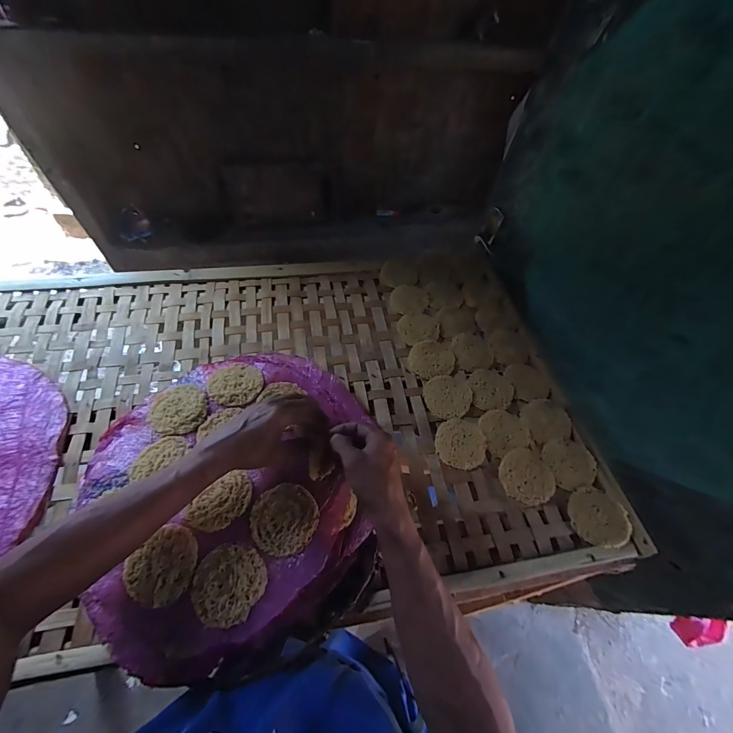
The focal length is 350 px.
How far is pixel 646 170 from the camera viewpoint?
466 millimetres

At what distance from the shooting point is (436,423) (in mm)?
560

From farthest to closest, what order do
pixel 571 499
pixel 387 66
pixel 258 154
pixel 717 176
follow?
pixel 258 154, pixel 387 66, pixel 571 499, pixel 717 176

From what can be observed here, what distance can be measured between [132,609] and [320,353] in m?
0.412

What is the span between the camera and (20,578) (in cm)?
28.4

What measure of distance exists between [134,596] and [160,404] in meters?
0.231

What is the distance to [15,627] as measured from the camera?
274 mm

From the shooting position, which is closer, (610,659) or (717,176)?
(717,176)

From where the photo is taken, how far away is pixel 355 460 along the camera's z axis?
40.0cm

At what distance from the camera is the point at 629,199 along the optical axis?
19.46 inches

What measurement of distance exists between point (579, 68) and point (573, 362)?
48.1 cm

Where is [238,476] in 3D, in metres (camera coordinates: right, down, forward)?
(-0.163, 0.141, 0.442)

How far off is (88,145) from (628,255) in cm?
105.1

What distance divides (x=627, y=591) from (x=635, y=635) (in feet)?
1.983

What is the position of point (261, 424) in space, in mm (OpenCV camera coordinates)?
(-119, 66, 394)

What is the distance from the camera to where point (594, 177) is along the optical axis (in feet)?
1.728

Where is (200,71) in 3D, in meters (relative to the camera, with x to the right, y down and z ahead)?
(-0.325, -0.576, 0.677)

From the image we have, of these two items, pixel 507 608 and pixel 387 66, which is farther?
pixel 507 608

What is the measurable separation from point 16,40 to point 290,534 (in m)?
0.898

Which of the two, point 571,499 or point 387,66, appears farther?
point 387,66

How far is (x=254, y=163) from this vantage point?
81.6cm

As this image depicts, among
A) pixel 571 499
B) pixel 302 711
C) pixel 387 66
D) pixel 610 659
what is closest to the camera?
pixel 302 711

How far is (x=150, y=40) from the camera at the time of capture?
0.634 metres
